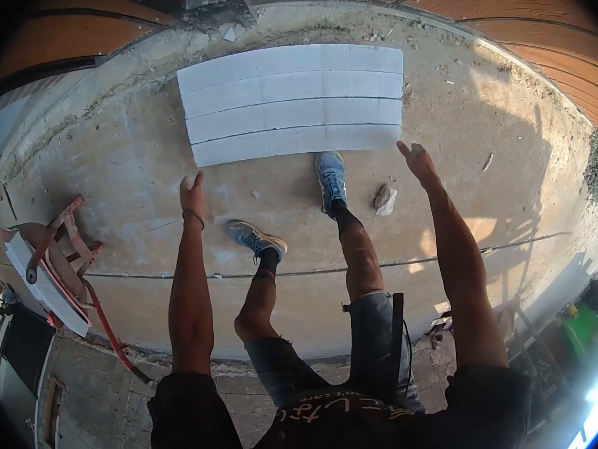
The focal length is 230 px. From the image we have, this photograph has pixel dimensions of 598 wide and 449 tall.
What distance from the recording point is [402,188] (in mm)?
916

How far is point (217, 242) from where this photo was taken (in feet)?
3.450

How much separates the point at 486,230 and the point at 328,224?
98.2cm

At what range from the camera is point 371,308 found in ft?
1.500

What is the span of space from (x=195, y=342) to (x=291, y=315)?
1263 mm

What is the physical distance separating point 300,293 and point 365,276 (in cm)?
88.4

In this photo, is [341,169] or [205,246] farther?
[205,246]

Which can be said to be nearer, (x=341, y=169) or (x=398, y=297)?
(x=398, y=297)

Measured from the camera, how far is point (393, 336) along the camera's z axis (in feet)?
1.339

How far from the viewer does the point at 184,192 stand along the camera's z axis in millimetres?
462

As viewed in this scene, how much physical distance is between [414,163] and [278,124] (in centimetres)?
35.2

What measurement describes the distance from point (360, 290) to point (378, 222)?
593 millimetres

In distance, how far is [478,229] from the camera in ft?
3.353

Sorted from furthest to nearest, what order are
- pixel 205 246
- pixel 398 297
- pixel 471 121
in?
pixel 205 246, pixel 471 121, pixel 398 297

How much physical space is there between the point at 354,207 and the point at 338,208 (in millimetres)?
202

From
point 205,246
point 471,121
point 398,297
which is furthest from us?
point 205,246

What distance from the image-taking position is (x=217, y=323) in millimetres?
1913

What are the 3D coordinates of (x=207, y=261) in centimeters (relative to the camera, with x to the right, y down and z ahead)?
(-47.2, 18.8, 110.3)

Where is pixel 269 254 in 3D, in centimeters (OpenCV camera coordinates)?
(-12.2, 12.0, 92.5)

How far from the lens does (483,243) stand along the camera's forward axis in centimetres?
108.0

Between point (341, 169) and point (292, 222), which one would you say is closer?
point (341, 169)

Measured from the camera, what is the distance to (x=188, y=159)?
0.800m

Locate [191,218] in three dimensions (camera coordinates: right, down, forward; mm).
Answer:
(-223, -13, 438)
